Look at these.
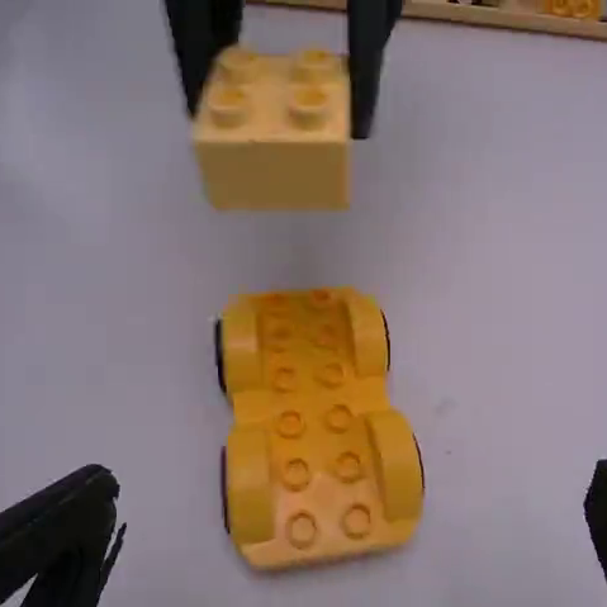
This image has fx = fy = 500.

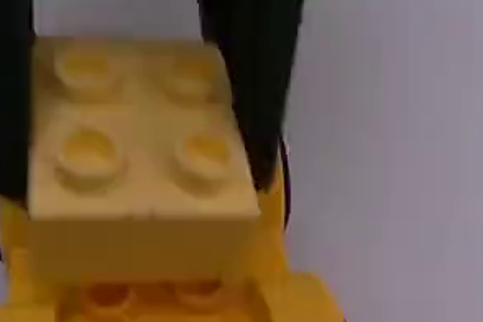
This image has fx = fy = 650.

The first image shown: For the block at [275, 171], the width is 3.2 cm.
